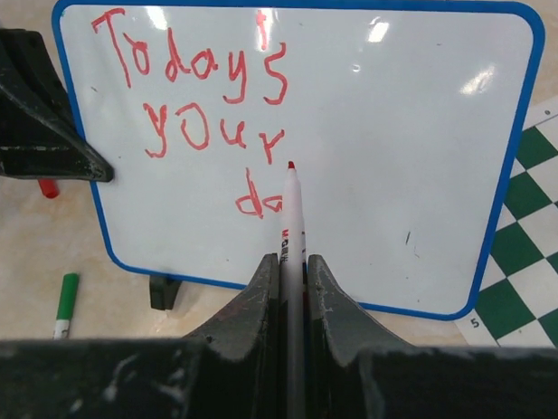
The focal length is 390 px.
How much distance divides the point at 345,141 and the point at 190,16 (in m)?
0.120

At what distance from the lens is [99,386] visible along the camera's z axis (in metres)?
0.033

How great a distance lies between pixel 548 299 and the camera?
0.943 feet

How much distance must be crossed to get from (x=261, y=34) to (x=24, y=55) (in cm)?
18.4

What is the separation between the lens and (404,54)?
0.692 ft

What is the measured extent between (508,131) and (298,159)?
12.7cm

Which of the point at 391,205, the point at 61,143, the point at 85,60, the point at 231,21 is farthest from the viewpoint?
the point at 61,143

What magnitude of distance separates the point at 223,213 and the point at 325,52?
0.441 ft

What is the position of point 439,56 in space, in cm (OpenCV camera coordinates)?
(8.8, -8.3, 20.6)

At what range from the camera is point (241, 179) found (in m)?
0.277

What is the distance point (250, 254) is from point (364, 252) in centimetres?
8.8

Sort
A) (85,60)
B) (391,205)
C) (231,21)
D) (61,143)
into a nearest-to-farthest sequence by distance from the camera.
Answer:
(231,21)
(391,205)
(85,60)
(61,143)

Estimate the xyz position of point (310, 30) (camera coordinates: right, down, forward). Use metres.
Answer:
(0.018, -0.101, 0.220)

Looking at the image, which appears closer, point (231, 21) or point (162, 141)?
point (231, 21)

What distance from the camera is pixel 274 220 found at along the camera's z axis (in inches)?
11.22

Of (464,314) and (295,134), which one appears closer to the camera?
(295,134)

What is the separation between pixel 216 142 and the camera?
10.63 inches

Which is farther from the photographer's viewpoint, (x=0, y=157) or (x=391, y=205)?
(x=0, y=157)

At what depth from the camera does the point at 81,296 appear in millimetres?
370

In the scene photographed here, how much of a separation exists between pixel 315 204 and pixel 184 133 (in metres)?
0.102

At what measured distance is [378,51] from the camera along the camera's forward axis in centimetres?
21.4

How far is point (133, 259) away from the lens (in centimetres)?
34.0

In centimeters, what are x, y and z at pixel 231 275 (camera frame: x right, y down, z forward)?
(-3.8, 5.3, 31.8)
